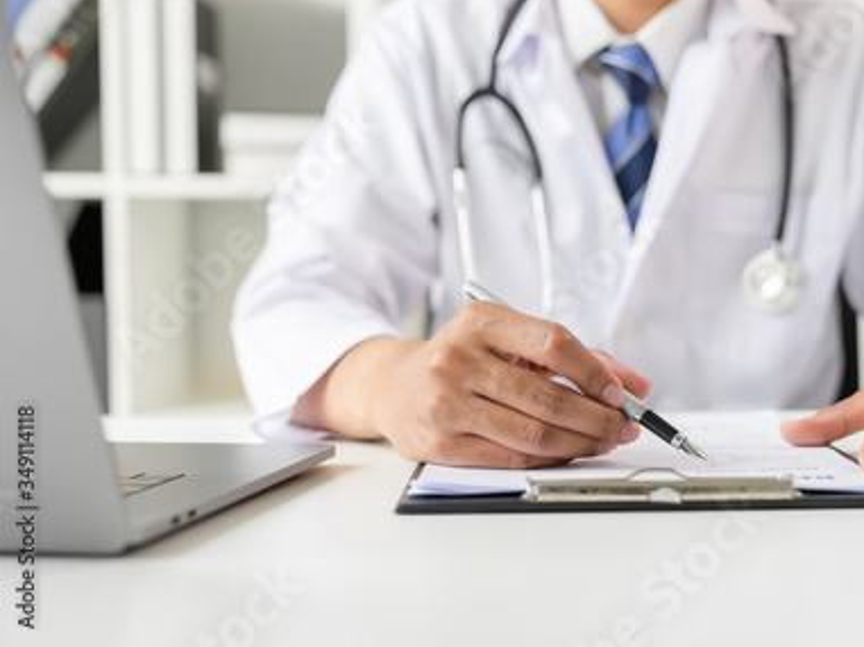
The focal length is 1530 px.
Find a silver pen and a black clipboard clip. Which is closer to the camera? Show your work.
Silver pen: pixel (627, 398), depth ≈ 68.1 cm
Black clipboard clip: pixel (661, 489), depth ≈ 61.0 cm
Comparison: 61.0 < 68.1
Closer to the camera: black clipboard clip
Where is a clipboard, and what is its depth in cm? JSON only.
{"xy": [649, 496], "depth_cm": 61.2}
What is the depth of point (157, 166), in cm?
139.3
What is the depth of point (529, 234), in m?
1.044
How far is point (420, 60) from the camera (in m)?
1.069
